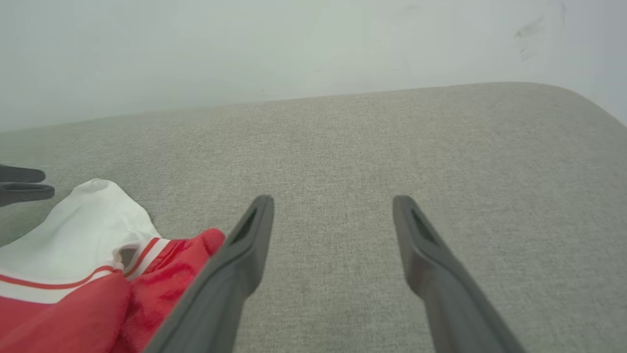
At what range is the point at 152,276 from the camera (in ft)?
0.569

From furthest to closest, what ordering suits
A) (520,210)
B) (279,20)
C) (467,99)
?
(279,20) → (467,99) → (520,210)

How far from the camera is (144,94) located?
1.914ft

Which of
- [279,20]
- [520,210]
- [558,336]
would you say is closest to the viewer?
[558,336]

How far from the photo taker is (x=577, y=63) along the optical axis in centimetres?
50.5

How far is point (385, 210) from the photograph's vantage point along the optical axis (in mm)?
227

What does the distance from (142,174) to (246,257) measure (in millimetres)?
265

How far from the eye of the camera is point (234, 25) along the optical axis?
0.505 meters

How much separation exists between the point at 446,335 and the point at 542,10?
1.984ft

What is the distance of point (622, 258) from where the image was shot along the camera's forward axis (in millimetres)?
175

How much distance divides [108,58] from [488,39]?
0.657m

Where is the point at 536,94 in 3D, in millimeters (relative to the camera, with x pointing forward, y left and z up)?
(352, -273, 101)

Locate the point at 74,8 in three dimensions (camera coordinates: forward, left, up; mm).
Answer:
(497, 386, 272)

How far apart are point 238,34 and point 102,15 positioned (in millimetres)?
222

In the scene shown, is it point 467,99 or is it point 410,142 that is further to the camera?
point 467,99

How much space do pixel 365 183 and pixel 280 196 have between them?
0.235ft

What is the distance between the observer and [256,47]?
1.722 ft

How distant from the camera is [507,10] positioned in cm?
46.7

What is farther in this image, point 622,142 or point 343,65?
point 343,65

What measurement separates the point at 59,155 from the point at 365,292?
0.382 m

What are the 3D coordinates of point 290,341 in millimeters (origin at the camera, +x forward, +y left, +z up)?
(165, 13, -92)

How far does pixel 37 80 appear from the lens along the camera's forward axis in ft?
1.882
